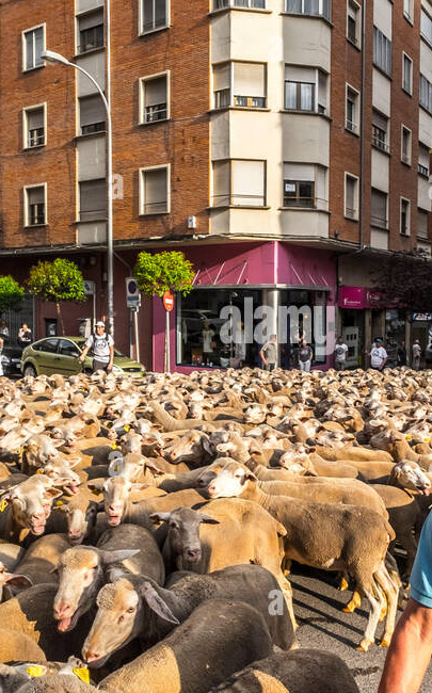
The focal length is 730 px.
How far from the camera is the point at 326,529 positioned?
6.29 m

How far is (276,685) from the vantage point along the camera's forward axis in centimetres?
302

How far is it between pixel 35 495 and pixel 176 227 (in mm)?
24042

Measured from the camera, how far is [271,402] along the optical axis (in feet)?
44.4

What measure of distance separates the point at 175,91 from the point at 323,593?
2596 cm

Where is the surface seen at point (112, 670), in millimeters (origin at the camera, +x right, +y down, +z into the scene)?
(-594, 1880, 4249)

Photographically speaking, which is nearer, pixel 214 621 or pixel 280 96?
pixel 214 621

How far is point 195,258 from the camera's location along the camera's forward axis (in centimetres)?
2986

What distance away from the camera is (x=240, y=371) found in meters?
20.1

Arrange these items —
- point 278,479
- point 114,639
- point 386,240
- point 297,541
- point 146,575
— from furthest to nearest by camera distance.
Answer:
point 386,240, point 278,479, point 297,541, point 146,575, point 114,639

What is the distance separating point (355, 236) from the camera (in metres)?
32.0

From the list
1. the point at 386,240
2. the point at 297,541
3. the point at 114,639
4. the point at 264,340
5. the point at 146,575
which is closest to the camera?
the point at 114,639

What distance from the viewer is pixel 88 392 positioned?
49.2ft

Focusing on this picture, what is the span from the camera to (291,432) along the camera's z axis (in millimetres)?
10263

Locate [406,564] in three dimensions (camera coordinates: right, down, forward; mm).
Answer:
(2028, 2317, 7563)

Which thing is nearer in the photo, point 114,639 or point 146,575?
point 114,639

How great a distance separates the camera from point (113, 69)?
32.3 metres

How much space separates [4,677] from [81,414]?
930 cm

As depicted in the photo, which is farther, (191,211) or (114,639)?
(191,211)

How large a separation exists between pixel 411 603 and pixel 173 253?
2630 centimetres

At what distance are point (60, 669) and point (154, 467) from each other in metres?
5.30

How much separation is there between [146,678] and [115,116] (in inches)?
1222

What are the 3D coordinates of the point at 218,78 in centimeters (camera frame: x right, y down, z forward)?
(15, -1023, 2866)
